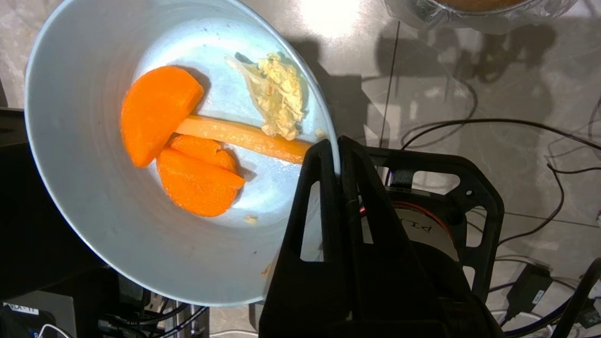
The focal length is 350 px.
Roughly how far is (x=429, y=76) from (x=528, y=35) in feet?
0.587

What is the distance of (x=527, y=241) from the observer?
79.1cm

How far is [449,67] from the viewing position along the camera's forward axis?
0.667m

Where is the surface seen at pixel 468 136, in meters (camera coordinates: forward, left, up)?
(0.711, -0.343, 0.066)

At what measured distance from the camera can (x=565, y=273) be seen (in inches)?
31.59

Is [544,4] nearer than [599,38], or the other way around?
[544,4]

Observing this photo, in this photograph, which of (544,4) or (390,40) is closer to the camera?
(544,4)

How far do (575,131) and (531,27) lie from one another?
0.221 m

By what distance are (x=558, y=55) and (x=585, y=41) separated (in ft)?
0.144

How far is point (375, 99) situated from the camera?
2.368 feet

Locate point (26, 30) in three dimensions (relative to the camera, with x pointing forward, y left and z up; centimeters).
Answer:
(84.1, 65.3, 32.9)

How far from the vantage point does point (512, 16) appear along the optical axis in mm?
360

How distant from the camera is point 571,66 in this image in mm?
621

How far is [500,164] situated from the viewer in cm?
72.0

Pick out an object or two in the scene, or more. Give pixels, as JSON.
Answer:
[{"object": "scraps", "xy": [185, 141]}, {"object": "dish", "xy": [92, 228]}]

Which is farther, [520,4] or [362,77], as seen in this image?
[362,77]

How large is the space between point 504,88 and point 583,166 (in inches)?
9.25

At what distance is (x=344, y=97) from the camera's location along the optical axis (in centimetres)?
73.4
